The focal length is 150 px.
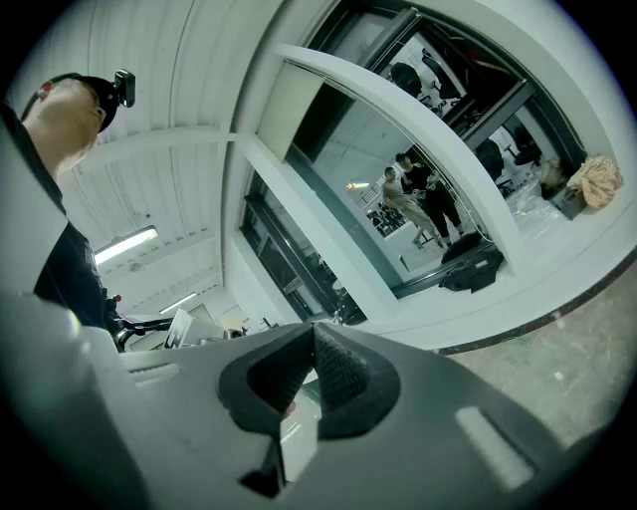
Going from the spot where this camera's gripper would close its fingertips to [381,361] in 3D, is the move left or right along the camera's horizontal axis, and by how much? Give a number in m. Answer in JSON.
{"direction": "right", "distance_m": 0.036}

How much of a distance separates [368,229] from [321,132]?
1.02 m

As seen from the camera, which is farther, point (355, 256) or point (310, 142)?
point (310, 142)

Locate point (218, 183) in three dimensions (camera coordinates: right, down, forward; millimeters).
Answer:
(-1215, -827, 1557)

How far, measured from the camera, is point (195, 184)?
1.48 m

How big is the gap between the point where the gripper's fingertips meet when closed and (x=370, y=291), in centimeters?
94.4

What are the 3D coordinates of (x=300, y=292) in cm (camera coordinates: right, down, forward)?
(-26.2, 59.7, 214.8)

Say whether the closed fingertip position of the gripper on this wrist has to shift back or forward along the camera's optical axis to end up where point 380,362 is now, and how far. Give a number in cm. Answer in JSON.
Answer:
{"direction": "back", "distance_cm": 5.0}

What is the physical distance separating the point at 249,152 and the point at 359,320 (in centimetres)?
179.9

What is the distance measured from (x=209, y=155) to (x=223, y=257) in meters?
2.31

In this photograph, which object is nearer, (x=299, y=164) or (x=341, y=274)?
(x=341, y=274)

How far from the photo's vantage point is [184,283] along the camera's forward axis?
9.407ft

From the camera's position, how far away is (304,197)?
106.6cm

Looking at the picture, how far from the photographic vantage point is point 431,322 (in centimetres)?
65.6

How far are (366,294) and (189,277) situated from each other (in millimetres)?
3903

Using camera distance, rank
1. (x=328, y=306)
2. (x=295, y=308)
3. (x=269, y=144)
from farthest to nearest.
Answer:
(x=295, y=308), (x=328, y=306), (x=269, y=144)

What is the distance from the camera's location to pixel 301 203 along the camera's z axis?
1054 millimetres

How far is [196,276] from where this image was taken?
121.13 inches

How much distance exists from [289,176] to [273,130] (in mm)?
493

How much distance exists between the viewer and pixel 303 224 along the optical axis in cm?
111.8

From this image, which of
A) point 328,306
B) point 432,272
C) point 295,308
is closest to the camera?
point 432,272

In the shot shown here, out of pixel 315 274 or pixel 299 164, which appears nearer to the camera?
pixel 299 164

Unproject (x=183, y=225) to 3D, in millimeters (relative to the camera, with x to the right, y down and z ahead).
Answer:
(-2011, -387, 1803)

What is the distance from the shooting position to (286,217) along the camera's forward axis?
72.86 inches

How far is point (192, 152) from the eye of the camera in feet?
3.76

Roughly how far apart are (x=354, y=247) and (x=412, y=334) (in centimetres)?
66.9

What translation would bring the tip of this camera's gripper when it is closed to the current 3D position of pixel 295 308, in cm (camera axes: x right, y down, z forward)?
(-34.6, 82.3, 212.0)
